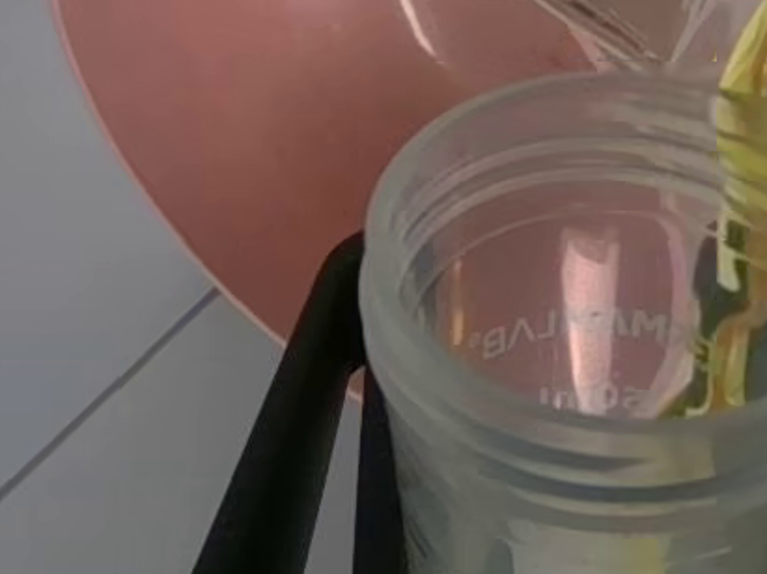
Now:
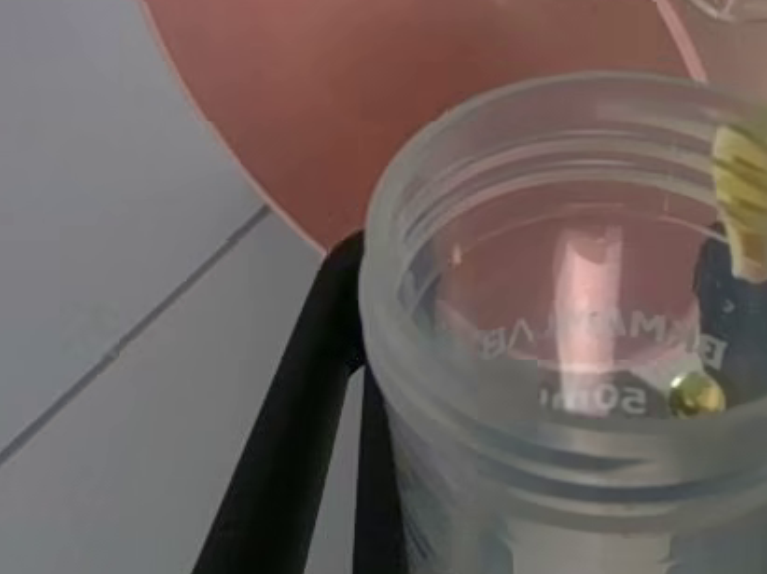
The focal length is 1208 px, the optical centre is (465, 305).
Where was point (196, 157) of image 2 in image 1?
[143, 235]
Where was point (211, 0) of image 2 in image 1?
[151, 73]
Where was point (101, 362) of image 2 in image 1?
[44, 448]
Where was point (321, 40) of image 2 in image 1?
[266, 113]
